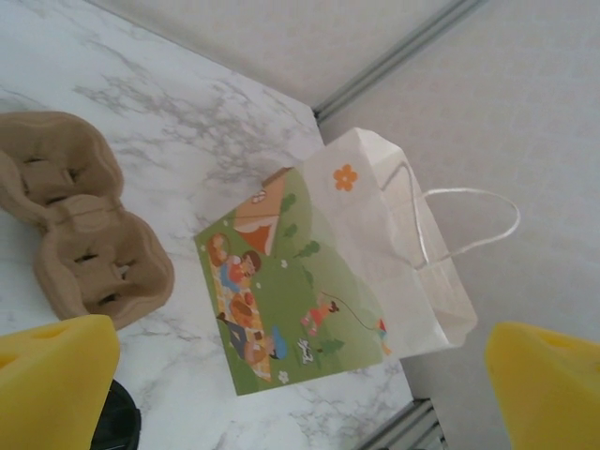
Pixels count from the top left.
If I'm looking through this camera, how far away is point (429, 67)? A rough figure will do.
Approximately 81 centimetres.
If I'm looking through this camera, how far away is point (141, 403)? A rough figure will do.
Approximately 36 centimetres.
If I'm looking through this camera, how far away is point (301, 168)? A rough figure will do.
Approximately 38 centimetres.
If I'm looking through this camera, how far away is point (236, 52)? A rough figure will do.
Approximately 72 centimetres.
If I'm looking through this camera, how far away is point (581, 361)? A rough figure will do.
Approximately 7 centimetres.
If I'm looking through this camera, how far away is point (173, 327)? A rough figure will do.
Approximately 42 centimetres.
